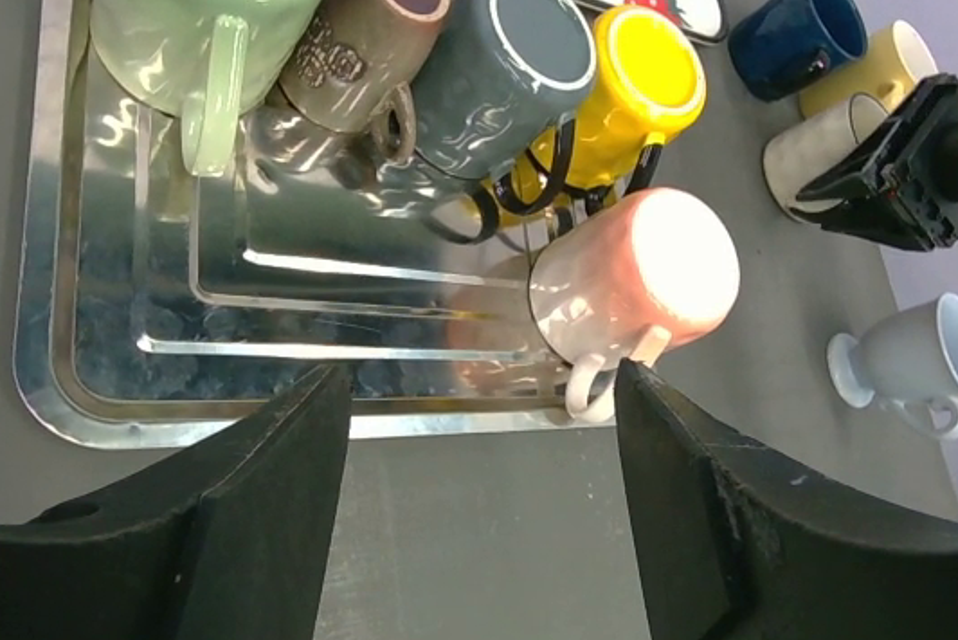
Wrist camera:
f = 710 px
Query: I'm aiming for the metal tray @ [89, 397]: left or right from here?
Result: left
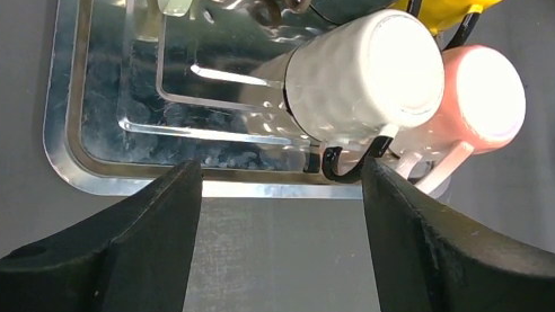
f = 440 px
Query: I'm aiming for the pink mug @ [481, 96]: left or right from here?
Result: right
